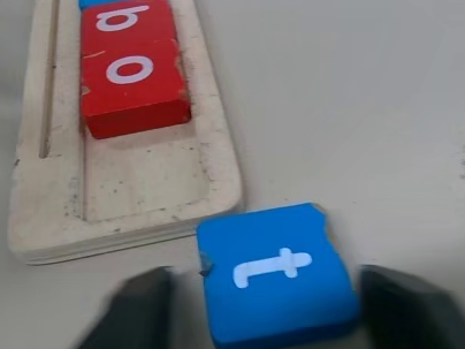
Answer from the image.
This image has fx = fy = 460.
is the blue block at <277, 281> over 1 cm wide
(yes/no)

Yes.

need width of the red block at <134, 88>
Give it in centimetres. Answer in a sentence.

A gripper closing on the red block at <134, 88> needs an opening of about 2.9 cm.

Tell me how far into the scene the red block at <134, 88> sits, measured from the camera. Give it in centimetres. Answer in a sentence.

Relative to the camera, the red block at <134, 88> sits at a depth of 12.7 cm.

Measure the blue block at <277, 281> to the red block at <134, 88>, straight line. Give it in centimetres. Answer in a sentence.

The distance separating the blue block at <277, 281> and the red block at <134, 88> is roughly 7.1 cm.

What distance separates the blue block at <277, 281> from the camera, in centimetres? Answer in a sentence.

From where the picture was taken, the blue block at <277, 281> is about 9.3 cm away.

